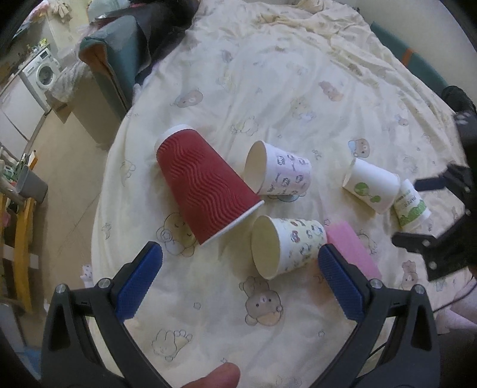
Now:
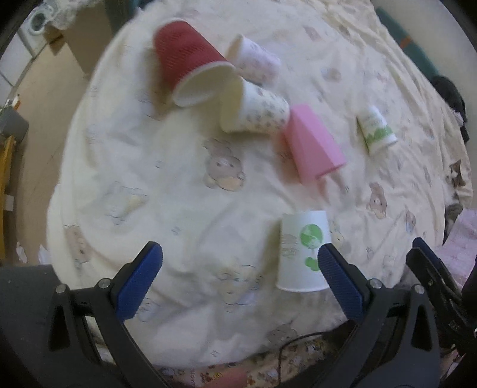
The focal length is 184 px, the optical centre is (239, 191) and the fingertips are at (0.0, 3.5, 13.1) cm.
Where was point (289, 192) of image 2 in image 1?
[324, 311]
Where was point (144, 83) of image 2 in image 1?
[161, 219]
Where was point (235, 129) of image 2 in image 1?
[272, 276]
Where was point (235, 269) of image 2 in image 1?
[276, 382]
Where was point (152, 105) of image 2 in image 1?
[176, 243]
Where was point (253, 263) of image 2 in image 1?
[292, 374]
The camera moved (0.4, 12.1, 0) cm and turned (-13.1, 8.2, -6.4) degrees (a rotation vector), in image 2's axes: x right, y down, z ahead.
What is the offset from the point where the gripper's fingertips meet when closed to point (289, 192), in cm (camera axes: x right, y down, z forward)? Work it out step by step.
Same point in image 1: (324, 311)
Lens distortion: too large to triangulate
Depth by eye: about 23.4 cm
Right of the camera = (x - centre x) * depth / focal length = (289 - 239) * 23.4 / 184 = 6.4 cm
Down from the camera = (y - centre y) * depth / focal length = (192 - 191) * 23.4 / 184 = 0.1 cm
From the fingertips = (right, down, depth) - fingertips = (6.4, 0.1, 23.4) - (0.0, 3.5, 13.1) = (6.4, -3.4, 10.3) cm
Is that point where the fingertips would close? no
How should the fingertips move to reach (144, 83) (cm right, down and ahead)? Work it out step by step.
Same point in image 1: (161, 219)
Lens distortion: too large to triangulate
Depth by eye: about 19.4 cm
Right of the camera: about -13.0 cm
Down from the camera: about -14.7 cm
From the fingertips = (right, down, depth) - fingertips = (-13.0, -14.7, 19.4) - (0.0, 3.5, 13.1) = (-13.0, -18.2, 6.3) cm
Is that point where the fingertips would close? no
